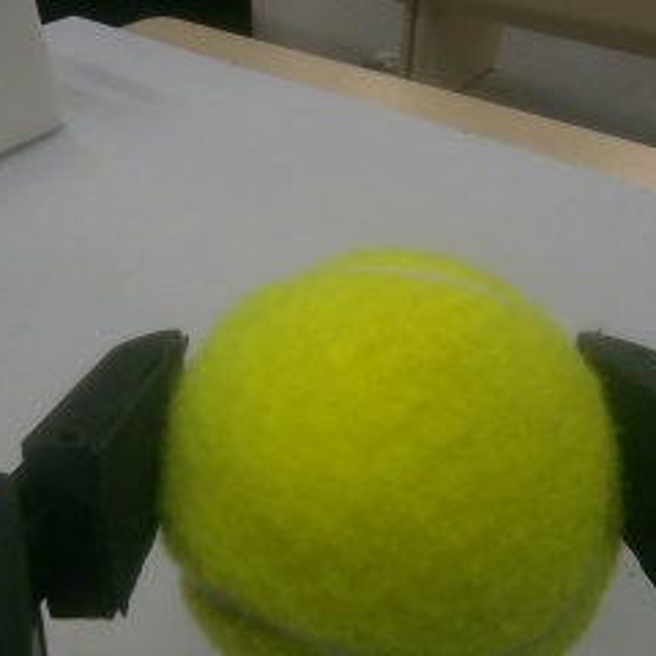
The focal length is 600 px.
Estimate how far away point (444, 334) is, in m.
0.075
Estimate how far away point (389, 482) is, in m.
0.071
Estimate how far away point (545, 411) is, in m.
0.076
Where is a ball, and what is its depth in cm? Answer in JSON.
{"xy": [392, 479], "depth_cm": 7.1}
